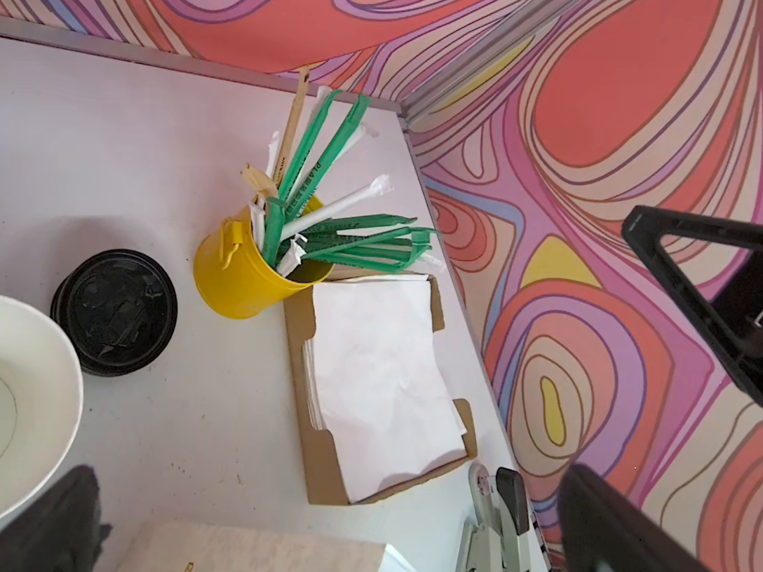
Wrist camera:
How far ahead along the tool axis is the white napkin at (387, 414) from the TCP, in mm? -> 307 mm.
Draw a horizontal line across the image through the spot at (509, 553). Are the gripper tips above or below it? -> Above.
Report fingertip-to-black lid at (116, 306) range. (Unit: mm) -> 335 mm.
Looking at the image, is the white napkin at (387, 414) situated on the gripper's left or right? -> Right.
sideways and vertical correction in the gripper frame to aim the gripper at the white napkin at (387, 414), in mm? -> 66 mm right, 310 mm down.
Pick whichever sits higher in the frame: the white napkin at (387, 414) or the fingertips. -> The white napkin at (387, 414).
